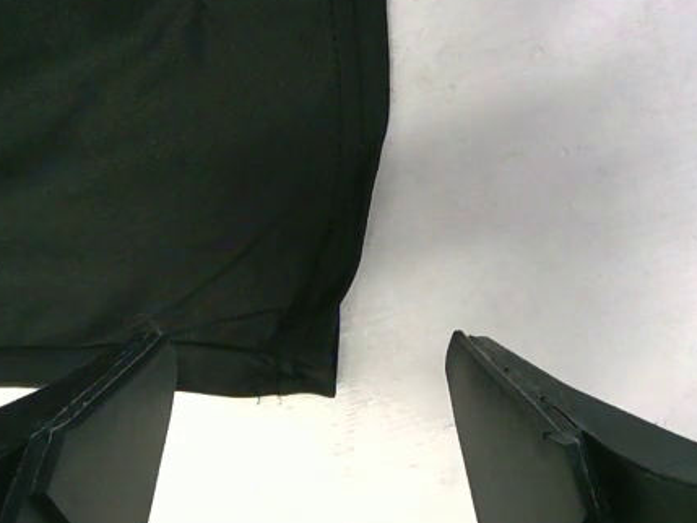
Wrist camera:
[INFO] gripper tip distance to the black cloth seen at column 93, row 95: 9.3cm
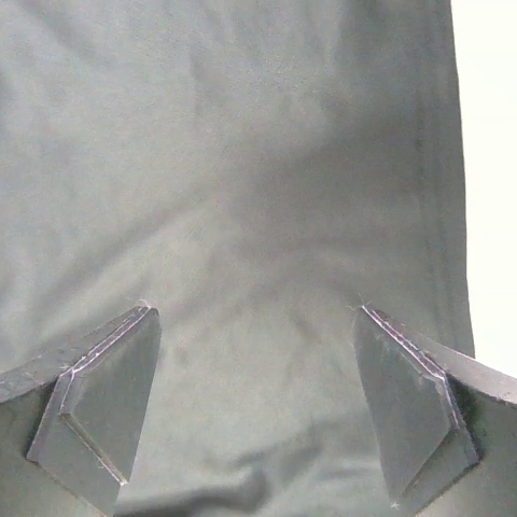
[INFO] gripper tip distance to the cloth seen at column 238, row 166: 8.4cm
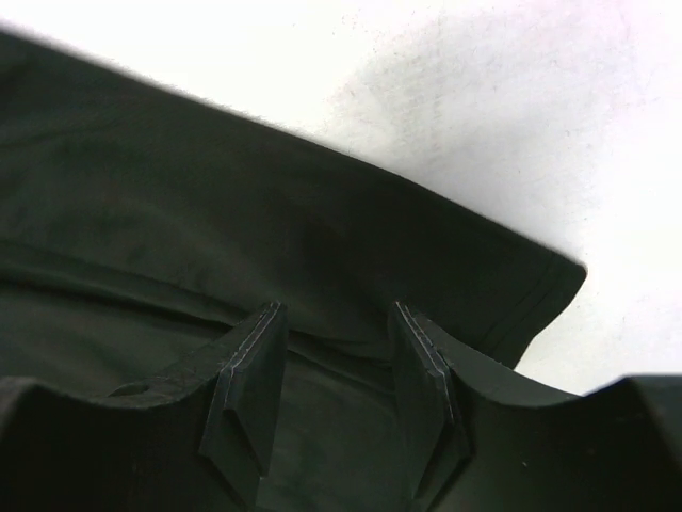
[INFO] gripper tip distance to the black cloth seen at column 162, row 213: 9.8cm
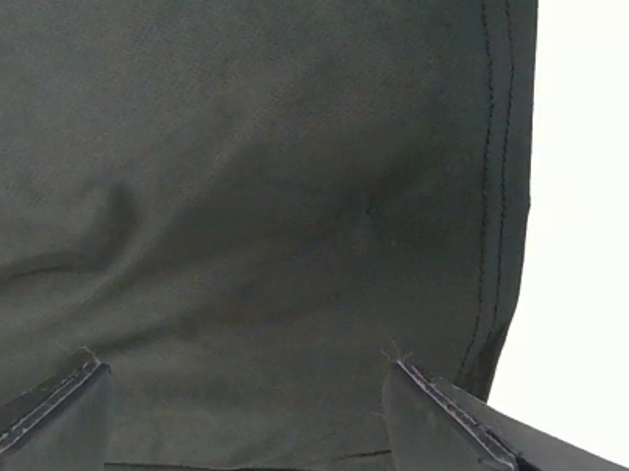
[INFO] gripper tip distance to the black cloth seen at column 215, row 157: 7.7cm
